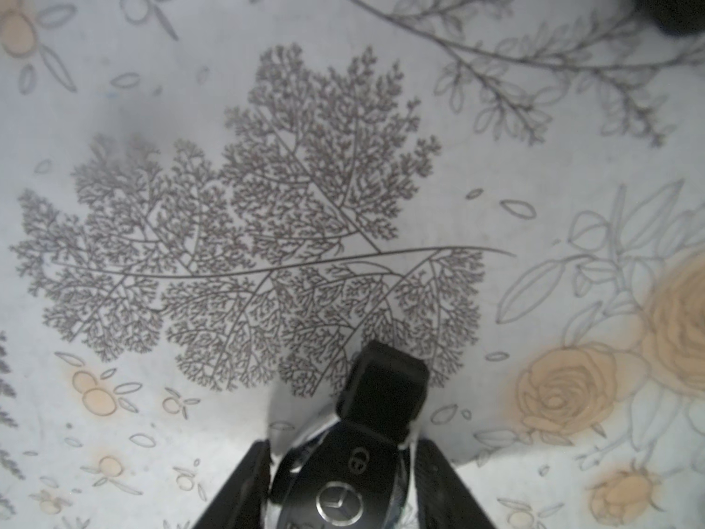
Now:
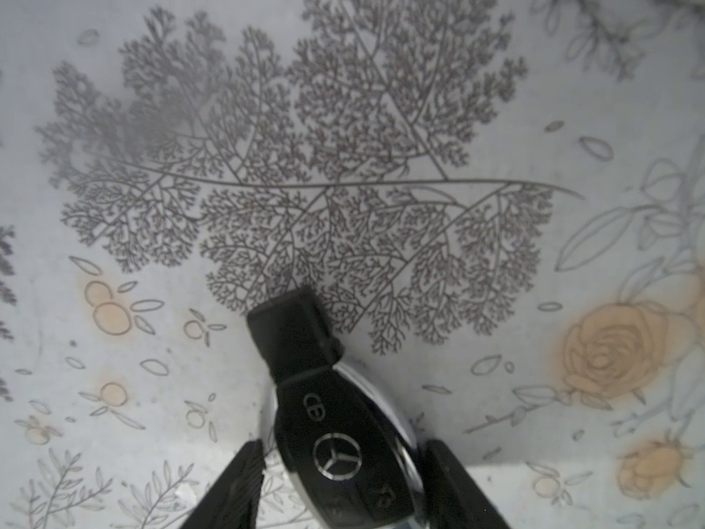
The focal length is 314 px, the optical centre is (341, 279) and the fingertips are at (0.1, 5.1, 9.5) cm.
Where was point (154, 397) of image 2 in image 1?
[146, 466]
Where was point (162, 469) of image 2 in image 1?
[163, 528]
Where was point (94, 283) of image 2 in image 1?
[79, 373]
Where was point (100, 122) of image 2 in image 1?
[62, 235]
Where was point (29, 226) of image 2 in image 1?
[17, 330]
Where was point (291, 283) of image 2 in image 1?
[251, 357]
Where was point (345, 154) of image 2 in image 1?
[283, 240]
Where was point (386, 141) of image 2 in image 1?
[318, 225]
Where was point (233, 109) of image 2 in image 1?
[177, 212]
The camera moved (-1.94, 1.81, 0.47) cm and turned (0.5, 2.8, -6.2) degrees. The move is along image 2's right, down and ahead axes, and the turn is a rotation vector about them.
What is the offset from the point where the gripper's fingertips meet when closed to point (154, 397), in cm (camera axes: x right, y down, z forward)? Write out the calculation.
Same point in image 1: (146, 466)
Lens distortion: small, but non-square pixels can throw off triangulation
Depth by eye ≈ 9.8 cm
Right of the camera ≈ -5.9 cm
Down from the camera ≈ 3.4 cm
Offset = (right, down, depth) - fingertips = (-5.9, 3.4, 9.8) - (0.1, 5.1, 9.5) = (-6.0, -1.7, 0.3) cm
Is that point where the fingertips would close? no
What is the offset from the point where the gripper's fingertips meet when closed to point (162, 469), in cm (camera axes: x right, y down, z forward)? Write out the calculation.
Same point in image 1: (163, 528)
Lens distortion: small
Without the rotation = (163, 528) rotated by (-0.5, -2.8, 6.2) degrees = (113, 518)
Shift in x = 113 - 162 = -49 px
Pixels from centre = 113 - 341 = -228 px
Depth = (focal length · move right - pixels from centre · move ahead) / shift = (314 · (-1.94) - (-228) · 0.47) / (-49) = (-609.16 - (-107.16)) / (-49) = -502 / (-49) = 10.2 cm
Right of the camera ≈ -5.8 cm
Down from the camera ≈ 5.8 cm
Offset = (right, down, depth) - fingertips = (-5.8, 5.8, 10.2) - (0.1, 5.1, 9.5) = (-5.9, 0.7, 0.7) cm
Is that point where the fingertips would close? no
